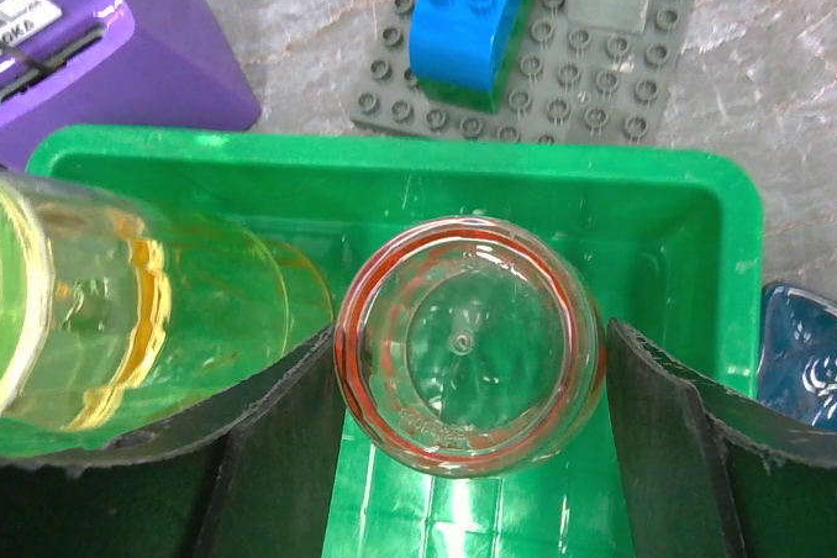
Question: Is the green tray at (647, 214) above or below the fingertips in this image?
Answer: above

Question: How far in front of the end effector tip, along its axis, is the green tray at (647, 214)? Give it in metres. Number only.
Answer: 0.046

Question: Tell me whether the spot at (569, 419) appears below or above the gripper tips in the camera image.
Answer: below

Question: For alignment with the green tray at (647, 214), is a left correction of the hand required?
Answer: nope

